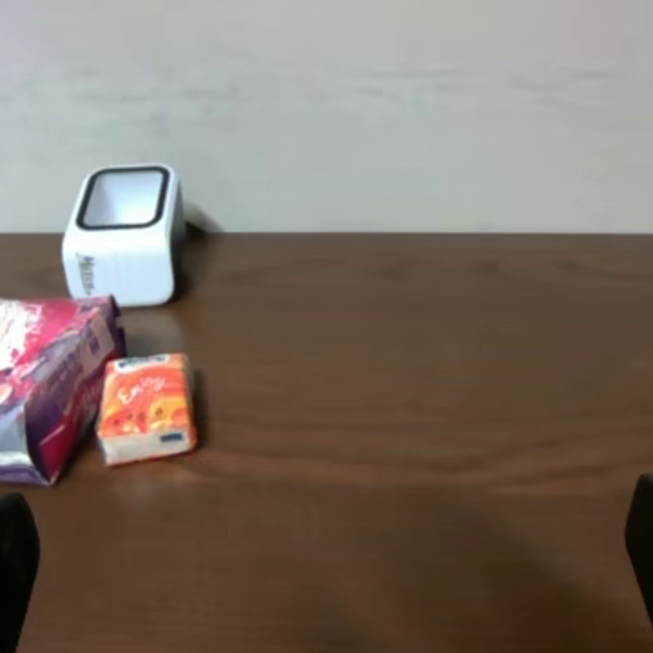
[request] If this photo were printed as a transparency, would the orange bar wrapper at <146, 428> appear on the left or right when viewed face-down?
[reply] Right.
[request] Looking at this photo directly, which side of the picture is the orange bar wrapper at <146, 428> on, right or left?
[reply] Left.
